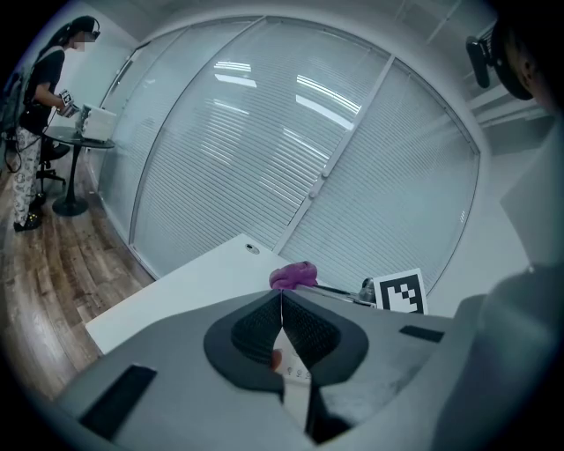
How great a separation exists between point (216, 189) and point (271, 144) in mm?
358

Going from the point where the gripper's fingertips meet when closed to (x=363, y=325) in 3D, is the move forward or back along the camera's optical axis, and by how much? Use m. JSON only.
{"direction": "back", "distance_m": 0.056}

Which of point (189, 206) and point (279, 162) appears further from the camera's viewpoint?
point (189, 206)

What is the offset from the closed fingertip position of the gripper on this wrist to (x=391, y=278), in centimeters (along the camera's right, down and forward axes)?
(12.7, 1.4, 2.2)

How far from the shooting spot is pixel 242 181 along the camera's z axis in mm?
613

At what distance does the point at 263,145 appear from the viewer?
0.578 m

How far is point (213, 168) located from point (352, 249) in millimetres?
822

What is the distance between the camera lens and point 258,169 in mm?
597

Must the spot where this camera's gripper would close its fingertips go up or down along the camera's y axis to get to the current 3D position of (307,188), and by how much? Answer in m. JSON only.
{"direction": "up", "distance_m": 0.216}

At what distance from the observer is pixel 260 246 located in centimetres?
61.3

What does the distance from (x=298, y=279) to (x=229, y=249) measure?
1.017ft

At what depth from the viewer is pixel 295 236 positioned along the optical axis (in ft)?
2.095

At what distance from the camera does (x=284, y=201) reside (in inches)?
23.98

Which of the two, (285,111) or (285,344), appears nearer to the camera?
(285,344)

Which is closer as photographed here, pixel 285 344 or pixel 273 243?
pixel 285 344

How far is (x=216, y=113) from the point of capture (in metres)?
0.567

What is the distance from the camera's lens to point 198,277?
0.263 metres

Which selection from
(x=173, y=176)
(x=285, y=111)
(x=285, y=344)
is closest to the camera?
(x=285, y=344)

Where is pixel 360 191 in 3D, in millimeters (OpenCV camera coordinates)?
(368, -158, 573)

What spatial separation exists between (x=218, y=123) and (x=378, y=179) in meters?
0.879

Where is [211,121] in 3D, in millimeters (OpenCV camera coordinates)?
(-395, -575, 576)

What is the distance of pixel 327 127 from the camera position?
21.07 inches

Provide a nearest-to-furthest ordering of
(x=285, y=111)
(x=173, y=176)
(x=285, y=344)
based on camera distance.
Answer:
1. (x=285, y=344)
2. (x=285, y=111)
3. (x=173, y=176)

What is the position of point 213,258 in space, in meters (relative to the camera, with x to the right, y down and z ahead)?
(-0.201, 0.098, 0.354)

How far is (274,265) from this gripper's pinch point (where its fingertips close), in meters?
0.431

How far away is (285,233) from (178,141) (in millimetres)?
852

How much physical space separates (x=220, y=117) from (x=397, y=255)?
4.009 ft
